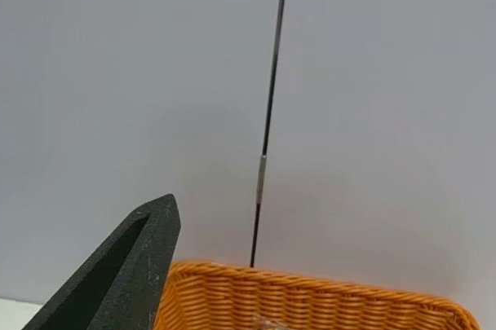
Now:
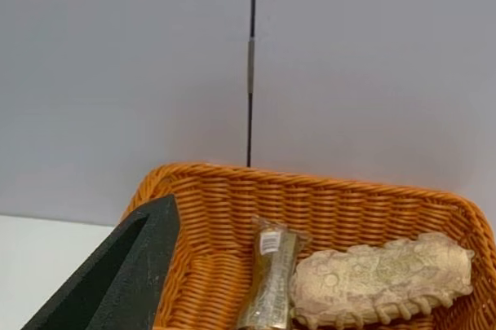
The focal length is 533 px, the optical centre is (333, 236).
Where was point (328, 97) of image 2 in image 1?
[333, 209]
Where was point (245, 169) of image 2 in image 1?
[249, 269]
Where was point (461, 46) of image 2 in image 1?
[462, 172]
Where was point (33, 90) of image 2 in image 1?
[48, 190]
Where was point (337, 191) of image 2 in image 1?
[337, 295]
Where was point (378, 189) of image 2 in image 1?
[377, 294]
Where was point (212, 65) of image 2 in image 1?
[224, 177]
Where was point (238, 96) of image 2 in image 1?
[247, 205]
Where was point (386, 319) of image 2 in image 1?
out of view
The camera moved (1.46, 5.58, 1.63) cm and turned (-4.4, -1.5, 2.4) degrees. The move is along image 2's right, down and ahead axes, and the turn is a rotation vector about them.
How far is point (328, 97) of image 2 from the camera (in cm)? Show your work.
In image 1: (333, 209)
Lens distortion: small
Without the rotation = (333, 209) rotated by (4.4, 1.5, -2.4) degrees = (345, 167)
Parallax in y = 167 - 97 = 70 px
Pixels from centre = 167 - 236 = -69 px
Depth = (focal length × move down - pixels from centre × move ahead) / parallax = (533 × 5.58 - (-69) × 1.63) / 70 = (2974.14 - (-112.47)) / 70 = 3086.61 / 70 = 44.1 cm
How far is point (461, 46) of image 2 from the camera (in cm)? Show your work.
In image 1: (462, 172)
Lens distortion: small
Without the rotation = (462, 172) rotated by (4.4, 1.5, -2.4) degrees = (475, 124)
Parallax in y = 124 - 46 = 78 px
Pixels from centre = 124 - 236 = -112 px
Depth = (focal length × move down - pixels from centre × move ahead) / parallax = (533 × 5.58 - (-112) × 1.63) / 78 = (2974.14 - (-182.56)) / 78 = 3156.7 / 78 = 40.5 cm
